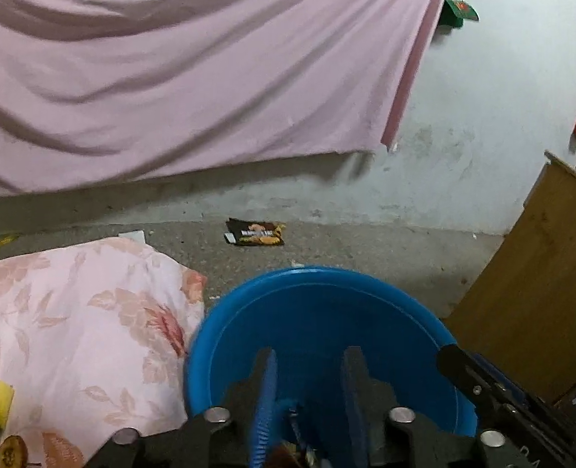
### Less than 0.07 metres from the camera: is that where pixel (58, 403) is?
No

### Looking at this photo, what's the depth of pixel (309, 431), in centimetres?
Approximately 39.5 centimetres.

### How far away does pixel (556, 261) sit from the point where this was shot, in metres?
Around 0.465 metres.

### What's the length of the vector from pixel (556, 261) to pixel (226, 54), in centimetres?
It comes to 98.3 centimetres.

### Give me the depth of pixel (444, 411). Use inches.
Approximately 9.5 inches.

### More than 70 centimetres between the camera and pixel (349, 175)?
Yes

